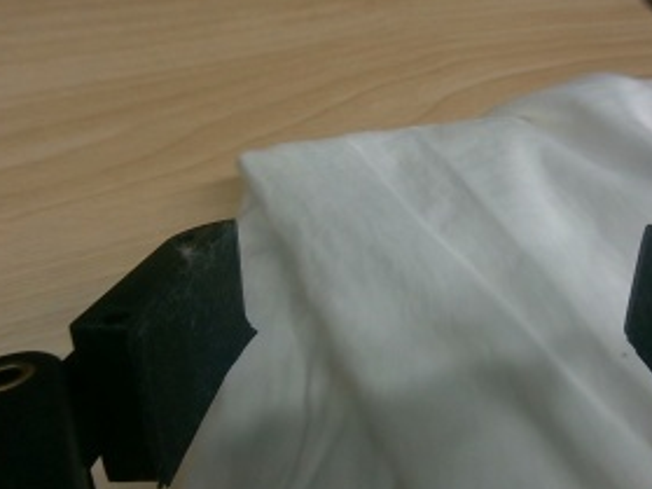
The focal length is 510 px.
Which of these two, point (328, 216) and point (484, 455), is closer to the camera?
point (484, 455)

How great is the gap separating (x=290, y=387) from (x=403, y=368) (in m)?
0.03

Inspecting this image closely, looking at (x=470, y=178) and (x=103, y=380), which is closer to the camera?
(x=103, y=380)

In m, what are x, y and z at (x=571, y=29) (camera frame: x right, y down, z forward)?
(0.118, -0.104, 0.229)

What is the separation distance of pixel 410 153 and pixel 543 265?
63mm

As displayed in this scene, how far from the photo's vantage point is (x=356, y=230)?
17.1 centimetres

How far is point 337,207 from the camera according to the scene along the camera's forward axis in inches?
6.88

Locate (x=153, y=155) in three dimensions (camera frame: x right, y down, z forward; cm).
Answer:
(-5.8, -3.0, 18.1)

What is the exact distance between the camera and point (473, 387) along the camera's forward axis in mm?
148

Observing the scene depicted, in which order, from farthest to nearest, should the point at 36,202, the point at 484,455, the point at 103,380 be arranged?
the point at 36,202 → the point at 484,455 → the point at 103,380

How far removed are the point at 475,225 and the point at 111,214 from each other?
0.12m

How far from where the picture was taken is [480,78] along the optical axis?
209mm

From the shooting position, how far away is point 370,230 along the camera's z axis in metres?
0.17

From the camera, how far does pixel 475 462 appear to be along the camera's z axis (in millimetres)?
138

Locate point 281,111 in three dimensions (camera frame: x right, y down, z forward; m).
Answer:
(-0.016, -0.050, 0.194)

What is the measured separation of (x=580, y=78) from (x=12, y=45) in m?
0.23

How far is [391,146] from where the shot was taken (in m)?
0.19

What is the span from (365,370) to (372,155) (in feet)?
0.26

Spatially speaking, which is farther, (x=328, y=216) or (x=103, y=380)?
(x=328, y=216)

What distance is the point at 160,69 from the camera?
200mm

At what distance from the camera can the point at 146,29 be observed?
0.21 metres

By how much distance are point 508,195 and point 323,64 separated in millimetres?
91

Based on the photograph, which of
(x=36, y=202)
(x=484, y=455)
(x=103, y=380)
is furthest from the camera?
(x=36, y=202)
